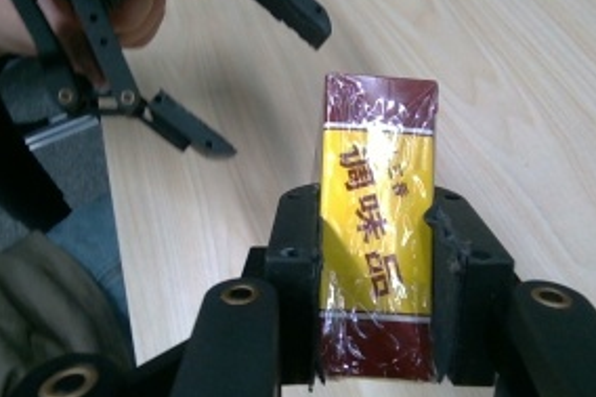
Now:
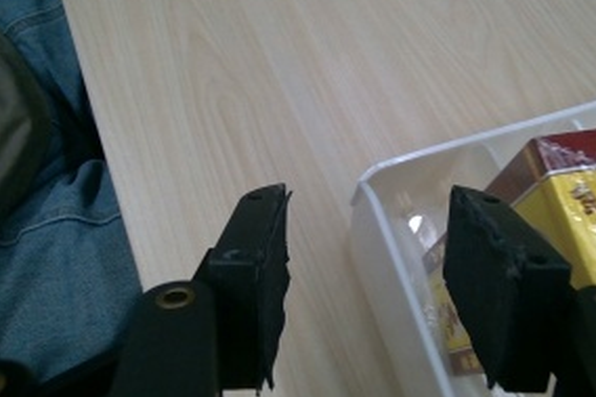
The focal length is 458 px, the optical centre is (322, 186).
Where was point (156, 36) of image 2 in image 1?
hidden
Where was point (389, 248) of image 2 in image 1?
out of view
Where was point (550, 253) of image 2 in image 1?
on the gripper
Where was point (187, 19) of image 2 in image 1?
hidden
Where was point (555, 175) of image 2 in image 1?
moved
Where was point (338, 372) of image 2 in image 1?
out of view
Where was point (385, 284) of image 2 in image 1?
out of view
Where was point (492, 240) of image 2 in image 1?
on the gripper
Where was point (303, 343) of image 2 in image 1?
out of view
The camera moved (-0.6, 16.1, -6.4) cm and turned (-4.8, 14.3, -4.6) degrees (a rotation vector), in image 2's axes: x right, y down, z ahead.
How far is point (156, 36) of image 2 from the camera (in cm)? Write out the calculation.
In image 1: hidden, so can't triangulate
Depth ~ 28.4 cm
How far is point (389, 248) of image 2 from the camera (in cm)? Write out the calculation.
In image 1: out of view, so can't triangulate
Depth ~ 19.5 cm
